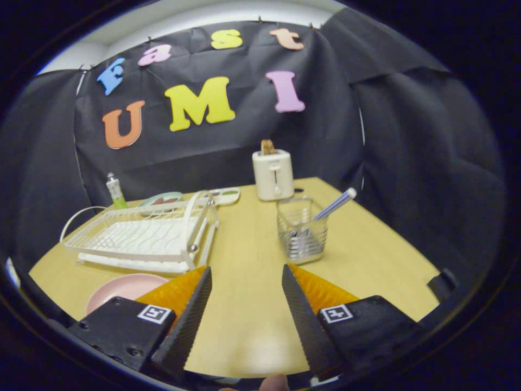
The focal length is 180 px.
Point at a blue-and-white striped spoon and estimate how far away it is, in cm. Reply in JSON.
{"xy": [336, 203], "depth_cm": 21.7}
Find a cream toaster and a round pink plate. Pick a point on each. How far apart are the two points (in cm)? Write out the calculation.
Cream toaster: pixel (272, 174), depth ≈ 53.3 cm
Round pink plate: pixel (127, 288), depth ≈ 21.3 cm
Difference across the image ≈ 39.7 cm
Depth difference = 53.3 - 21.3 = 32.0 cm
Straight-line distance = sqrt(difference across the image^2 + depth difference^2) = sqrt(39.7^2 + 32.0^2) = 51.0 cm
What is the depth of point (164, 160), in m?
0.791
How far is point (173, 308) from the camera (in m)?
0.075
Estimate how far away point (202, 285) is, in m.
0.108
